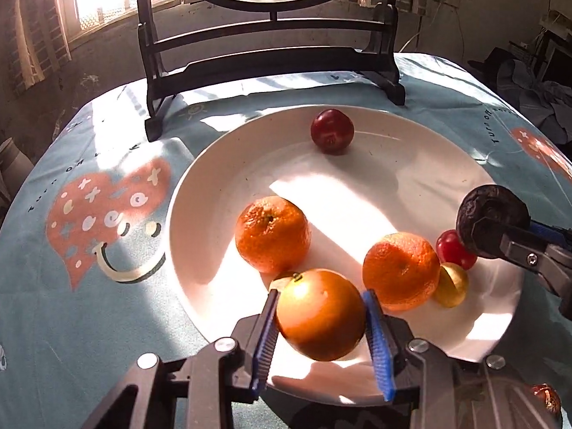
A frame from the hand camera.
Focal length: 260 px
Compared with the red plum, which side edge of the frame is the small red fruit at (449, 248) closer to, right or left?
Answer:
Right.
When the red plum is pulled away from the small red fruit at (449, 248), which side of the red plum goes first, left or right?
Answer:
Left.
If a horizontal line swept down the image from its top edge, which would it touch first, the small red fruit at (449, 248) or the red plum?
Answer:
The red plum.
